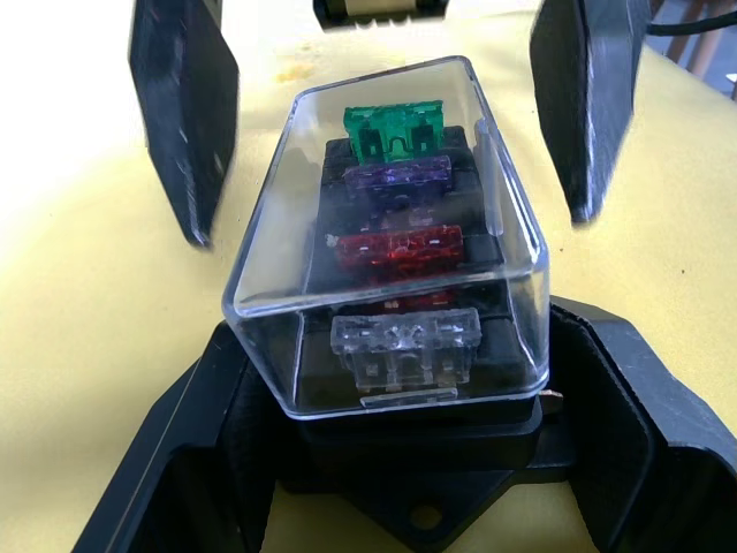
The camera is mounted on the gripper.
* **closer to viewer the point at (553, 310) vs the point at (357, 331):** point at (357, 331)
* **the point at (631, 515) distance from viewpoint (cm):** 6
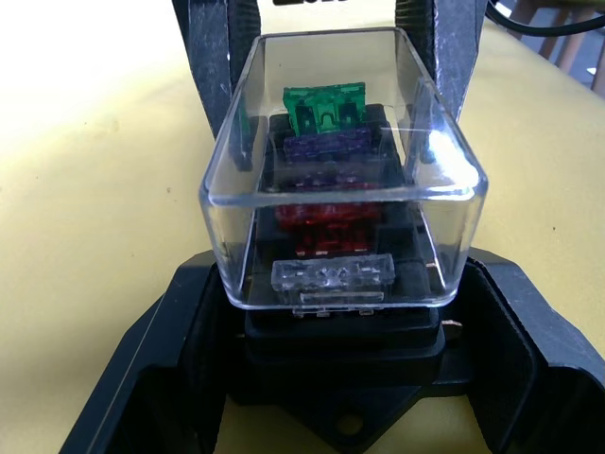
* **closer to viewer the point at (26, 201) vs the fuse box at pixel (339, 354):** fuse box at pixel (339, 354)
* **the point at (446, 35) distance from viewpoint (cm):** 8
